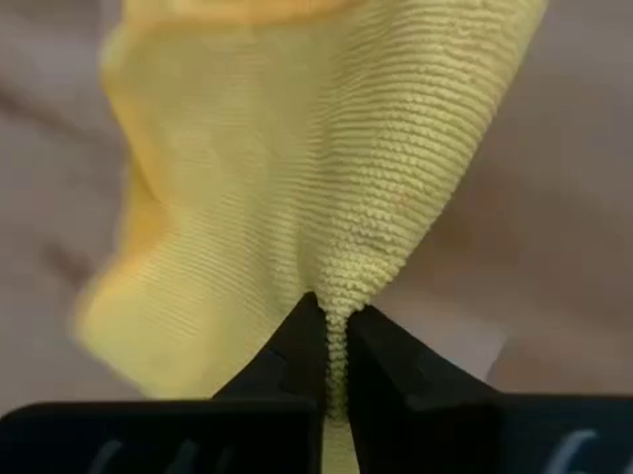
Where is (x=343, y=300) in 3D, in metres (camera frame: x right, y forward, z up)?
(0.006, 0.094, -0.014)

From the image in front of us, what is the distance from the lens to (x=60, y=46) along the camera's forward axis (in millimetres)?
176

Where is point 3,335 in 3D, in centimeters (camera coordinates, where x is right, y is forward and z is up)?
(-19.0, 24.6, -6.0)

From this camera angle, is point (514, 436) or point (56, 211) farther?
point (56, 211)

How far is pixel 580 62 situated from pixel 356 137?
7.3 centimetres

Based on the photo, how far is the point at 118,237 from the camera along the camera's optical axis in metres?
0.20

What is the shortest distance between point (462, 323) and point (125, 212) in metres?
0.15

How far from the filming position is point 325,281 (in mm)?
98

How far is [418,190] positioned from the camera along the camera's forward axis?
3.85 inches

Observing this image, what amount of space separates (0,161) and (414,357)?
0.23 metres

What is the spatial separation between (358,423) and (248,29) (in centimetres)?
12.5

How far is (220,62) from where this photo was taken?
150mm

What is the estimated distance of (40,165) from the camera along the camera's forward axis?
0.650 ft

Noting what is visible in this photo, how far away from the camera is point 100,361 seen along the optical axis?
223 mm

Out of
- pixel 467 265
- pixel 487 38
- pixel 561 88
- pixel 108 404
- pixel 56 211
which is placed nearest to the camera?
pixel 108 404

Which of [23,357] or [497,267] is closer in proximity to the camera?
[497,267]

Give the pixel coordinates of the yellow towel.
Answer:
[300, 171]

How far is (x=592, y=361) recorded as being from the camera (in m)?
0.15
